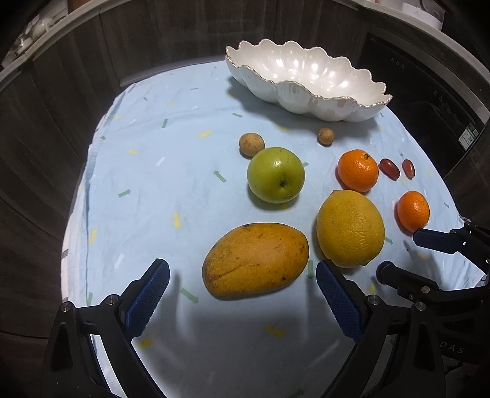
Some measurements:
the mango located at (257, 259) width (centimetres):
4.8
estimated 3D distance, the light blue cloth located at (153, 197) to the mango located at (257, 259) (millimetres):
116
